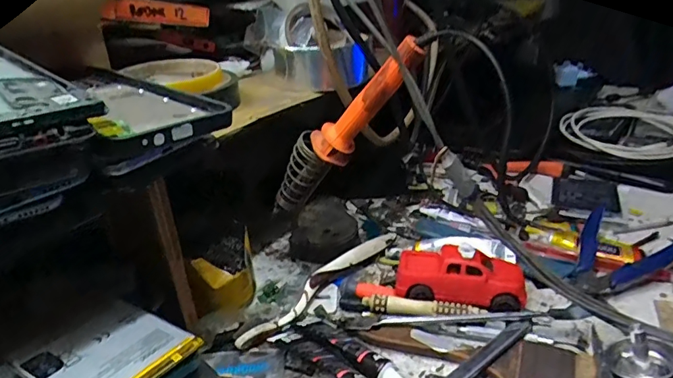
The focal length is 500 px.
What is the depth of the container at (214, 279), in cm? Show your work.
Edges: (246, 227), (199, 317)
Physical size across the line of sight ≈ 7.8 cm
Apparent size = √((246 - 199)² + (317 - 227)²) = 102 px
Distance = focal length · physical size / apparent size = 500 · 7.8 / 102 = 38.2 cm
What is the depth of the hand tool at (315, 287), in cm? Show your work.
Edges: (240, 349), (391, 232)
Physical size across the line of sight ≈ 15.5 cm
Apparent size = √((391 - 240)² + (349 - 232)²) = 191 px
Distance = focal length · physical size / apparent size = 500 · 15.5 / 191 = 40.6 cm
